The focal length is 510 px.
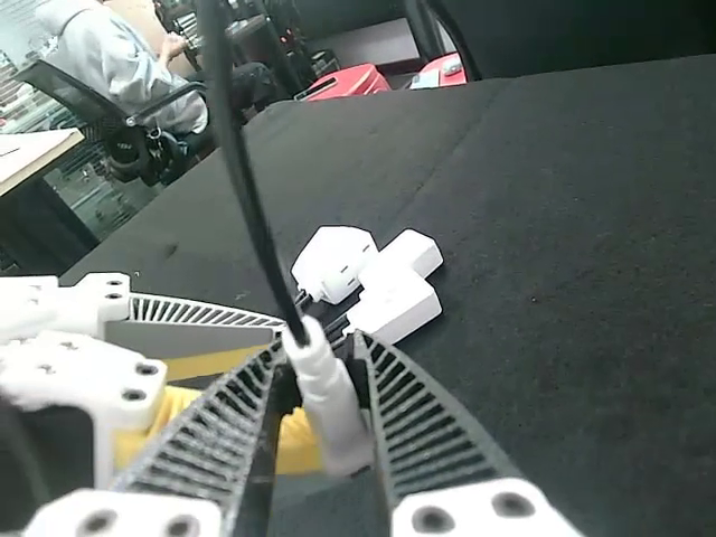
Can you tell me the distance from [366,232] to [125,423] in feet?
0.844

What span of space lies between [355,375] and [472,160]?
0.279 m

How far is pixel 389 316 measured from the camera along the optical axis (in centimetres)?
27.7

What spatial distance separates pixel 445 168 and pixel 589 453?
0.228 m

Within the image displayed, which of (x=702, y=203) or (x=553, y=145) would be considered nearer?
(x=702, y=203)

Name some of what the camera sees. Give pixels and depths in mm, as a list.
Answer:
- white plug [331,408]: 112 mm

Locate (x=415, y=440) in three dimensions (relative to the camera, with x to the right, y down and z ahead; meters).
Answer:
(0.011, 0.032, 0.091)

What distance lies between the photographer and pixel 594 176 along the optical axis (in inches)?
11.76

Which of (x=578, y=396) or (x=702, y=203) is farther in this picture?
(x=702, y=203)

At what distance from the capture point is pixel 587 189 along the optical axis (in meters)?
0.293

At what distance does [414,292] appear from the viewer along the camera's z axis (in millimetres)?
281

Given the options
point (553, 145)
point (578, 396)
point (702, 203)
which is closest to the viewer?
point (578, 396)

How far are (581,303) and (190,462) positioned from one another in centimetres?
21.0

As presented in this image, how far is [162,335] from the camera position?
179mm

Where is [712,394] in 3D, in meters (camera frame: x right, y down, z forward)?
(0.136, 0.050, 0.192)

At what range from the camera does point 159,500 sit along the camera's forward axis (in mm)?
74

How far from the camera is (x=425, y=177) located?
377 mm

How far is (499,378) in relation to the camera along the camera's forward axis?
0.772ft
